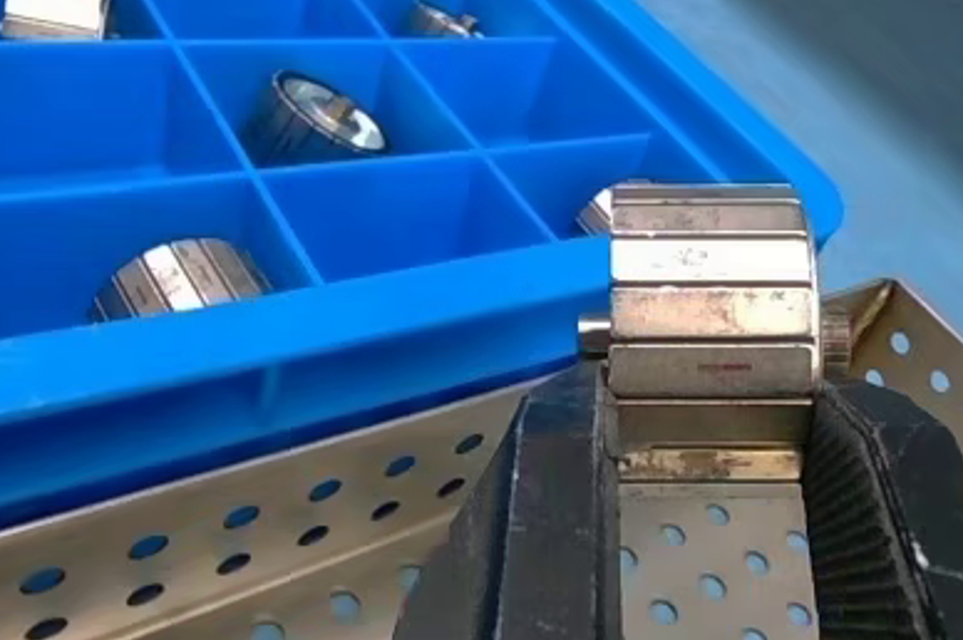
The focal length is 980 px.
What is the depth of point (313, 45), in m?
0.237
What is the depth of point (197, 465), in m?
0.155
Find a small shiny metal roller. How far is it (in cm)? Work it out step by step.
Pixel: (197, 271)
Edge pixels: (100, 292), (251, 261)
Apparent size = sqrt((251 - 100)**2 + (292 - 261)**2) = 154 px
Actual size ~ 2.6 cm
Distance = focal length * actual size / apparent size = 980 * 2.6 / 154 = 16.5 cm
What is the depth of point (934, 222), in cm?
35.4
